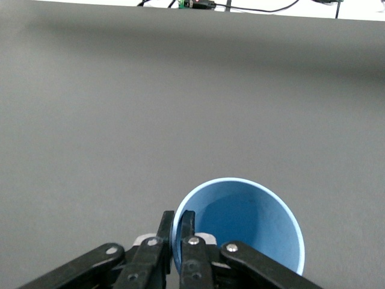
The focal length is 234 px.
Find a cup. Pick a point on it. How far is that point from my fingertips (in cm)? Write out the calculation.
Where the fingertips would meet: pixel (180, 235), depth: about 16.4 cm
Cup: pixel (240, 232), depth: about 19.0 cm
Forward = object depth - fingertip depth = 19.0 - 16.4 = 2.6 cm
Right of the fingertips: about 4.8 cm
Down from the fingertips: about 0.7 cm
Total distance = sqrt(forward^2 + right^2 + down^2) = sqrt(2.6^2 + 4.8^2 + 0.7^2) = 5.5 cm
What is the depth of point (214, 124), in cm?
34.9
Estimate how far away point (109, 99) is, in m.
0.39
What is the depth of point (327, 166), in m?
0.30
